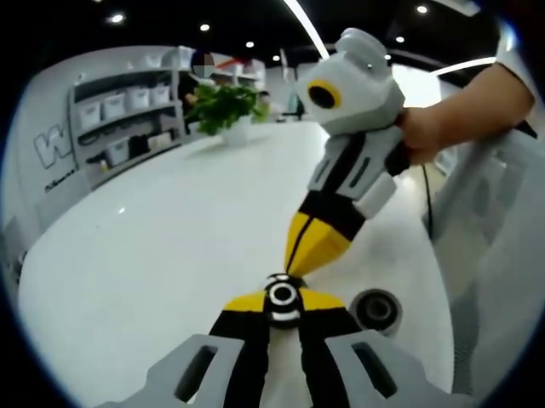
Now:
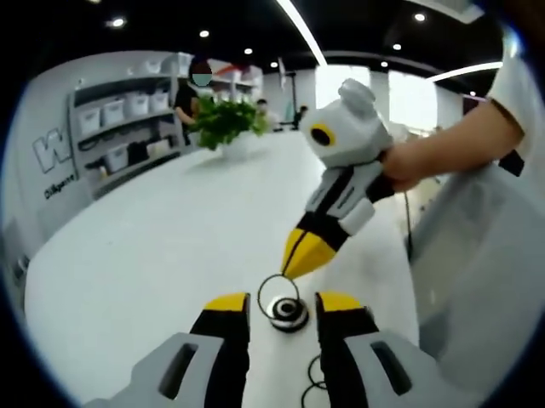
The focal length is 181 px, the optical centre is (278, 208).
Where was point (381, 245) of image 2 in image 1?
[398, 223]
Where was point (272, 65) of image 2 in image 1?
[274, 58]
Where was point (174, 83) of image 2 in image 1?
[175, 76]
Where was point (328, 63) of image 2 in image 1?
[331, 56]
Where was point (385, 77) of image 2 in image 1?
[389, 70]
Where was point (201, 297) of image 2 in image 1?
[181, 283]
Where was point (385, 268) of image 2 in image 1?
[406, 248]
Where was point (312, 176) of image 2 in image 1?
[316, 157]
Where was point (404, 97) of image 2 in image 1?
[408, 91]
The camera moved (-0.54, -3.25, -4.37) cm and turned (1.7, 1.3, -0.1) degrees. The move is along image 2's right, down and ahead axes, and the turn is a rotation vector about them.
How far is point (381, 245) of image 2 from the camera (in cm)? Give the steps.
Same point in image 1: (398, 223)
Lens distortion: too large to triangulate
Depth ≈ 25.8 cm
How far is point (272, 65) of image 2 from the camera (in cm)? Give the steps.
Same point in image 1: (274, 58)
Lens distortion: too large to triangulate
Depth ≈ 396.5 cm
